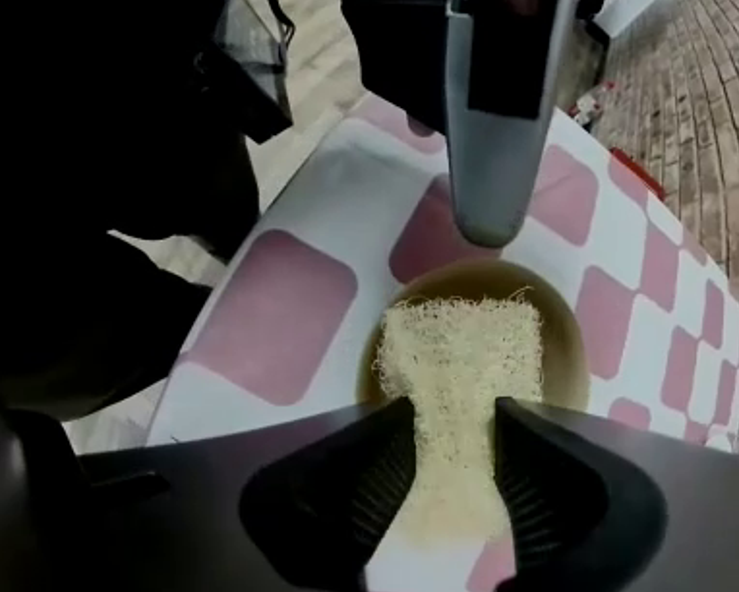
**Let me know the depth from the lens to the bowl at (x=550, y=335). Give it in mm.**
138 mm

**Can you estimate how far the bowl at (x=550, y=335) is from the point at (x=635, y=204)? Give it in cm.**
22.0 cm

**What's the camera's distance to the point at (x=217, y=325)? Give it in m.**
0.171 m

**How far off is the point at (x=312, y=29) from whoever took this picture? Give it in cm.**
99.7 cm

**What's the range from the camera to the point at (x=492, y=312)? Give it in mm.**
121 mm

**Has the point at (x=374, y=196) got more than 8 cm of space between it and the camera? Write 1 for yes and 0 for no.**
1

